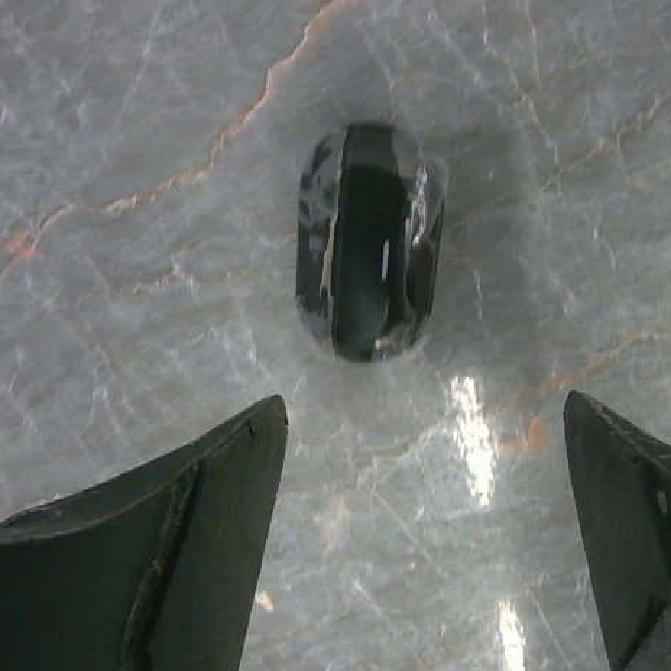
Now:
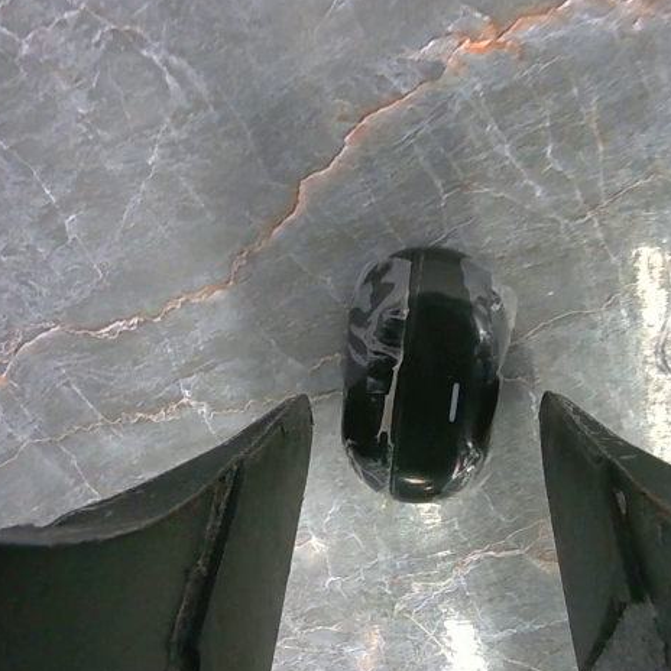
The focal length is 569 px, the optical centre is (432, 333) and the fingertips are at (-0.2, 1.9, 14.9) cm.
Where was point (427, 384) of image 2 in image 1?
[360, 241]
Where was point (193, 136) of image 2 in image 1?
[177, 31]
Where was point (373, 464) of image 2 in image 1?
[317, 318]
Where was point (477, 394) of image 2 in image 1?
[407, 253]
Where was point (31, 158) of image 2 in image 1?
[50, 53]
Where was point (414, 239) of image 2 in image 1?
[365, 122]
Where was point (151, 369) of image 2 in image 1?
[147, 243]
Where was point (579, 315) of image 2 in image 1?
[518, 197]
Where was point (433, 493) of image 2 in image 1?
[371, 349]
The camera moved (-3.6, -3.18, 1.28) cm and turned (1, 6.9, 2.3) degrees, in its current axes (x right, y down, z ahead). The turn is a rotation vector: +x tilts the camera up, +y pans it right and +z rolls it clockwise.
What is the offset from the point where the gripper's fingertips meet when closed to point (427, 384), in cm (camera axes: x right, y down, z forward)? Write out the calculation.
Same point in image 1: (360, 241)
Lens distortion: small
With the camera's turn undone = (360, 241) rotated by (-1, -6.9, -2.3) degrees = (286, 254)
Shift in x = 286 - 427 = -141 px
Pixels from centre = 286 - 432 = -146 px
Depth = (focal length * move right - pixels from centre * move ahead) / shift = (569 * (-3.6) - (-146) * 1.28) / (-141) = (-2048.4 - (-186.88)) / (-141) = -1861.52 / (-141) = 13.2 cm
Right of the camera = (x - centre x) * depth / focal length = (427 - 432) * 13.2 / 569 = -0.1 cm
Down from the camera = (y - centre y) * depth / focal length = (384 - 333) * 13.2 / 569 = 1.2 cm
From the fingertips = (right, down, depth) - fingertips = (-0.1, 1.2, 13.2) - (-0.2, 1.9, 14.9) = (0.1, -0.7, -1.7) cm
Would closing now pinch that exact spot? maybe
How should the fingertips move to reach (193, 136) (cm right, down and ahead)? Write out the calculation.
Same point in image 1: (177, 31)
Lens distortion: small
With the camera's turn undone = (177, 31) rotated by (-1, -6.9, -2.3) degrees = (80, 37)
Shift in x = 80 - 193 = -113 px
Pixels from centre = 80 - 432 = -352 px
Depth = (focal length * move right - pixels from centre * move ahead) / shift = (569 * (-3.6) - (-352) * 1.28) / (-113) = (-2048.4 - (-450.56)) / (-113) = -1597.84 / (-113) = 14.1 cm
Right of the camera = (x - centre x) * depth / focal length = (193 - 432) * 14.1 / 569 = -5.9 cm
Down from the camera = (y - centre y) * depth / focal length = (136 - 333) * 14.1 / 569 = -4.9 cm
From the fingertips = (right, down, depth) - fingertips = (-5.9, -4.9, 14.1) - (-0.2, 1.9, 14.9) = (-5.7, -6.8, -0.8) cm
Would closing now pinch that exact spot? no
